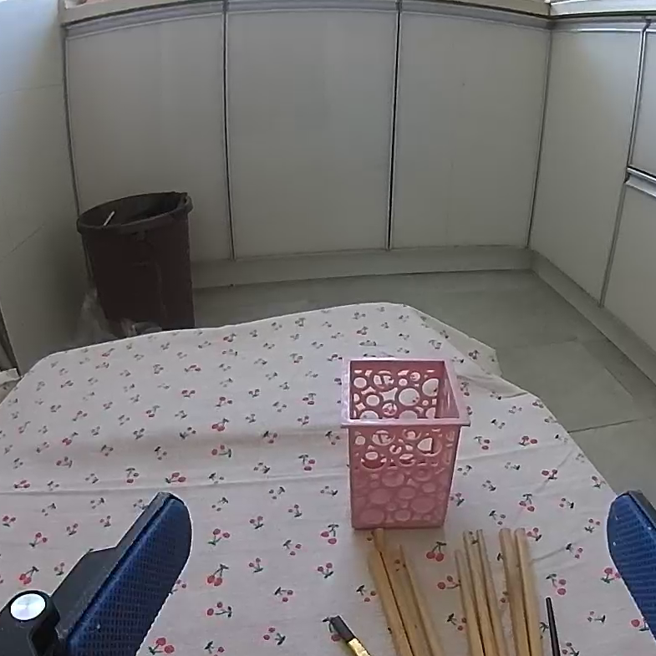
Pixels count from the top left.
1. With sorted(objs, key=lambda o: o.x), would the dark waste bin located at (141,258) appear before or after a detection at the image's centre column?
before
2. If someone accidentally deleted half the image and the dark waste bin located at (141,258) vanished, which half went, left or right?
left
